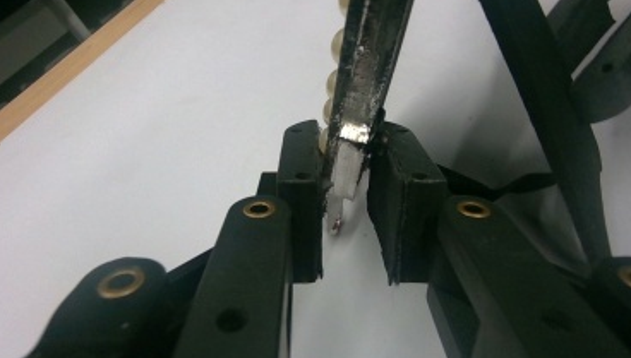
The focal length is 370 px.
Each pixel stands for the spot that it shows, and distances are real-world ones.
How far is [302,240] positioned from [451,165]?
111 millimetres

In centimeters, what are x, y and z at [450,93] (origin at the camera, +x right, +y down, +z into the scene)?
(7.4, -4.7, 20.2)

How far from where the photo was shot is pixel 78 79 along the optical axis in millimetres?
322

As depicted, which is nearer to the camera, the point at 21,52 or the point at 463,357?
the point at 463,357

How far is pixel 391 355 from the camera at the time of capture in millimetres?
130

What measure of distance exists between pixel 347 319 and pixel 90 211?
161 mm

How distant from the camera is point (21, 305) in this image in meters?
0.183

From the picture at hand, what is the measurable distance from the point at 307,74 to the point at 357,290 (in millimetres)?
151

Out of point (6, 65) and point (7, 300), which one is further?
point (6, 65)

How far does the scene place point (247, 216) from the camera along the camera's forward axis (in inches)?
2.98

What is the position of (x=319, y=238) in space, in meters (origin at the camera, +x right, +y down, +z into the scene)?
(0.001, 0.014, 0.088)

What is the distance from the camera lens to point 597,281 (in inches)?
2.40

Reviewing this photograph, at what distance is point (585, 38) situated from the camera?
5.34 inches

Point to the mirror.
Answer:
[371,59]

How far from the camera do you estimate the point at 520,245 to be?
6.6 centimetres

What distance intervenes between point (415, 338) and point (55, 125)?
0.962ft

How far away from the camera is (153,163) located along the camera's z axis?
22.6 cm

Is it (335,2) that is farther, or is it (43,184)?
(335,2)
